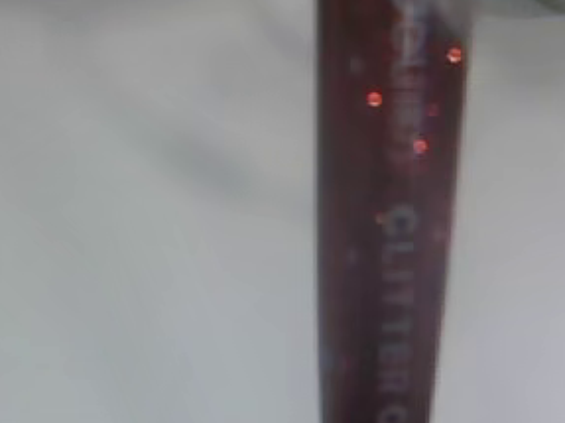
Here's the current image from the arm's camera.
[INFO] more distant: the glitter glue tube at (390, 286) or the spot at pixel (300, 4): the spot at pixel (300, 4)
[INFO] the spot at pixel (75, 388) to the spot at pixel (2, 298) dist: 1.6 in
[INFO] true distance the glitter glue tube at (390, 286) to the spot at pixel (408, 81): 0.8 in
[INFO] the spot at pixel (20, 154) farther than the spot at pixel (408, 81) by: 10.8 in
[INFO] the spot at pixel (2, 298) camera range: 13.5 in
[INFO] straight-line distance the spot at pixel (219, 372) to the spot at pixel (20, 154): 4.2 in
[INFO] closer one (the spot at pixel (516, 113), the spot at pixel (219, 372)): the spot at pixel (219, 372)
[INFO] point-to-point distance the spot at pixel (300, 4)–the spot at pixel (516, 113): 4.3 in
